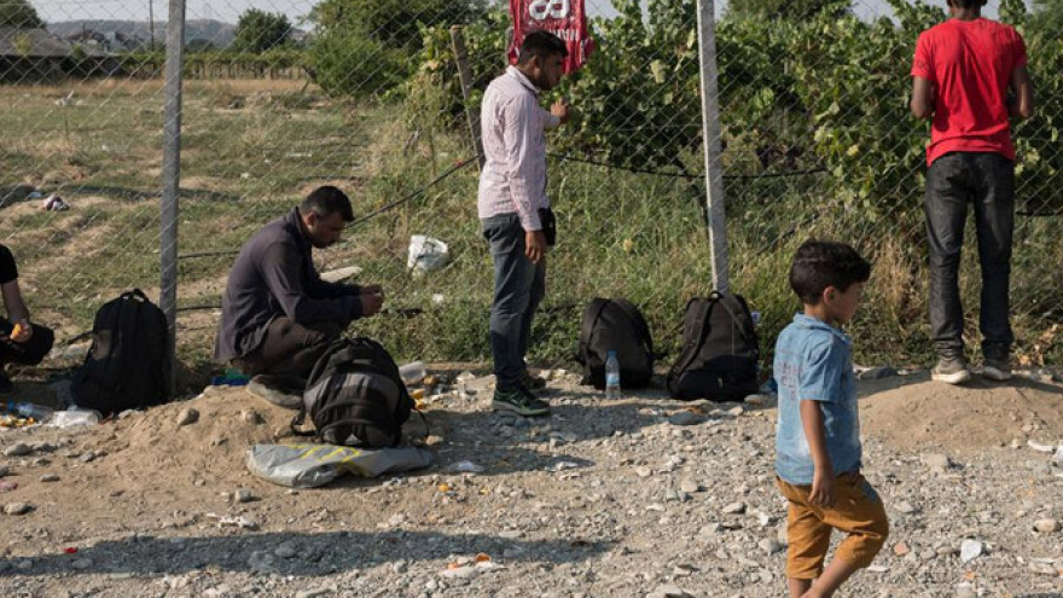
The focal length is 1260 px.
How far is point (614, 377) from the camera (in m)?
6.055
